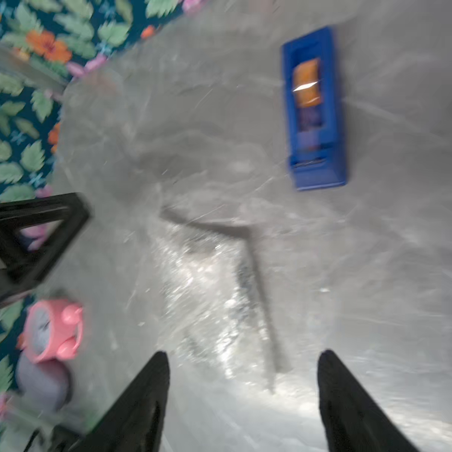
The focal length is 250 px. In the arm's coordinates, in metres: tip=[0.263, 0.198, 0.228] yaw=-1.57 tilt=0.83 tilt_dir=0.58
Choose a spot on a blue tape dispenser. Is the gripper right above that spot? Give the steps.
Blue tape dispenser: at (318, 165)
Going straight down, the gripper lands at: (330, 311)
Gap right in the image ≈ 0.006 m (measured parallel to the ground, though from here the point appears left of the landing spot)
Gap up in the image ≈ 0.140 m
Image right, in the arm's axes = (cos(yaw), sin(yaw)) = (cos(-1.57), sin(-1.57)) = (0.001, -1.000)
Image up, in the arm's axes = (-sin(yaw), cos(yaw)) = (1.000, 0.001)
Move = gap right × image right + gap up × image up = 0.006 × (0.001, -1.000) + 0.140 × (1.000, 0.001) = (0.140, -0.006) m
Goal = tip + move = (0.263, 0.198) + (0.140, -0.006) = (0.403, 0.192) m
Length of the move = √(0.140² + (-0.006)²) = 0.140 m
Lined up (within 0.02 m)? 0.140 ≥ 0.02, so no
